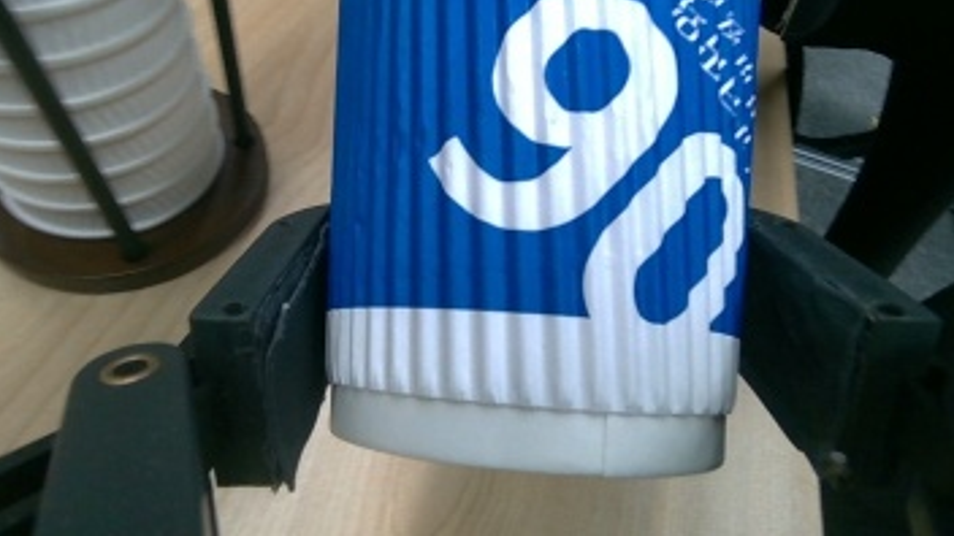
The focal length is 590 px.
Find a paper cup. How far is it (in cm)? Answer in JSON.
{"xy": [543, 115], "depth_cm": 6.5}
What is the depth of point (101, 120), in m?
0.173
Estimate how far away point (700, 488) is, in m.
0.194
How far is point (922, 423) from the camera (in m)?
0.063
